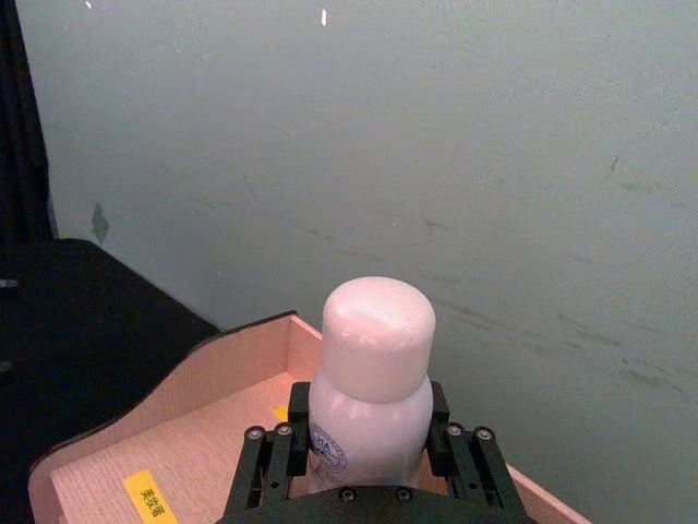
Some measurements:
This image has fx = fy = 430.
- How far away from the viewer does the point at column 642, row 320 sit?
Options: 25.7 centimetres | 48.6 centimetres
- 25.7 centimetres
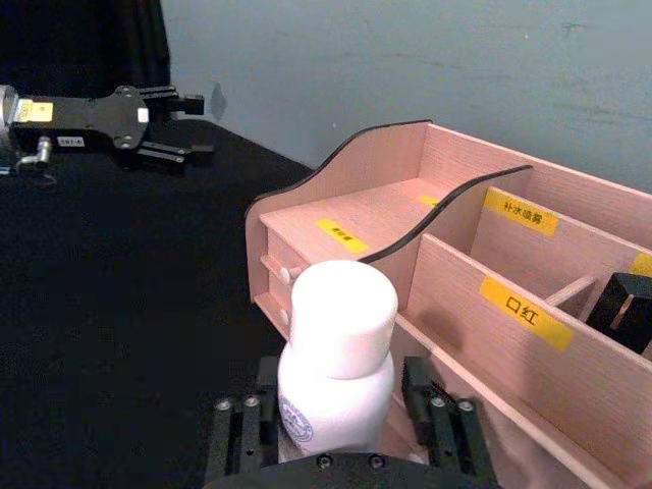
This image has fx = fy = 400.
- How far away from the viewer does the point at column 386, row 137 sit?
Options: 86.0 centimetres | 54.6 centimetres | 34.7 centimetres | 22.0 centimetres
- 34.7 centimetres
